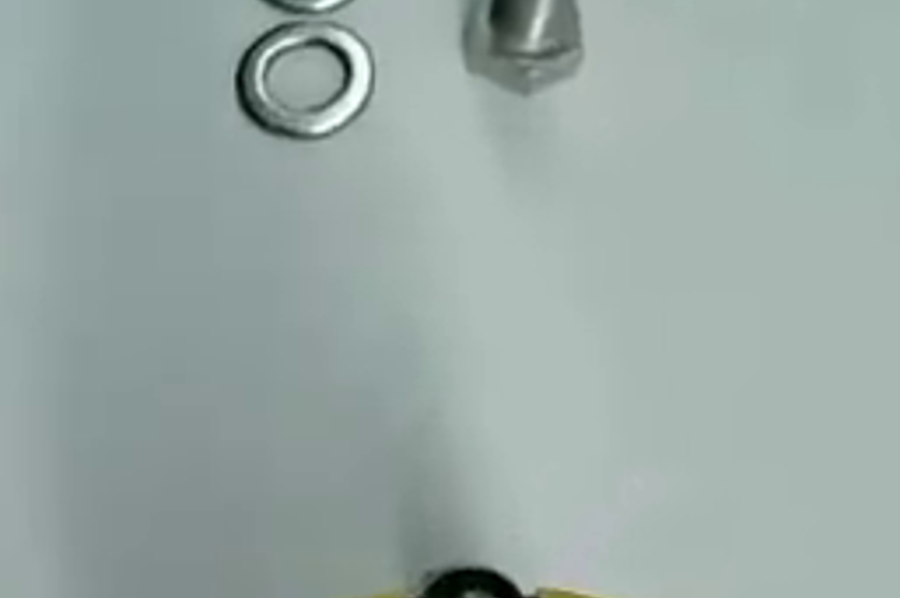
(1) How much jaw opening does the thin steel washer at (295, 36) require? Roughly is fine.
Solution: In reality, the thin steel washer at (295, 36) is 35 millimetres wide.
